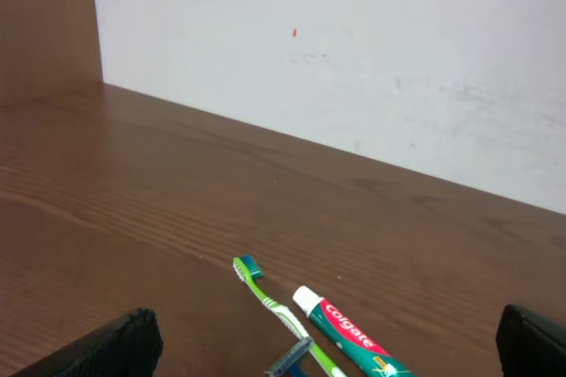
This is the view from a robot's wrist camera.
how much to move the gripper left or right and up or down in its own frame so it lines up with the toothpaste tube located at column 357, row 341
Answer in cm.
2.9 cm right; 14.6 cm down
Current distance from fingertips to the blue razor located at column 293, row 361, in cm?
18.1 cm
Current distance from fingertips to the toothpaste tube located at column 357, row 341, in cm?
19.5 cm
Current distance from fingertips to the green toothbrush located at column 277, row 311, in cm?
21.1 cm
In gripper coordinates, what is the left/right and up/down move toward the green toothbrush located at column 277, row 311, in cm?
3.5 cm left; 14.1 cm down
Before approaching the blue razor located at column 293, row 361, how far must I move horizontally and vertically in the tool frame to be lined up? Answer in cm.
1.9 cm left; 14.5 cm down
